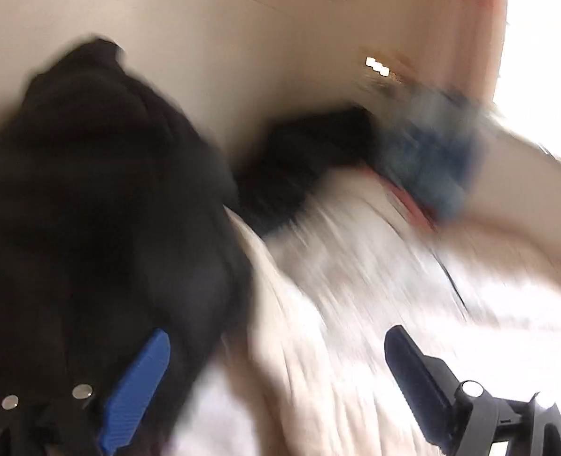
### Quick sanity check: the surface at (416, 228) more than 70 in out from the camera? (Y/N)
N

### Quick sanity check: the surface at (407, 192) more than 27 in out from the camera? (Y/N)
Y

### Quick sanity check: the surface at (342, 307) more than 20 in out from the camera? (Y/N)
Y

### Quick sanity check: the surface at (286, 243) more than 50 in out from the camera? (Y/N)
N

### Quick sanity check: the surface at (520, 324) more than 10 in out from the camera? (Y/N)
Y

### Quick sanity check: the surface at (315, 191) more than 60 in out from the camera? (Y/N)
N

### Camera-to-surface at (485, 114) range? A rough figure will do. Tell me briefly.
28 in.

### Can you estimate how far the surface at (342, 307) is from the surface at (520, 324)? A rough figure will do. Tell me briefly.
roughly 22 in

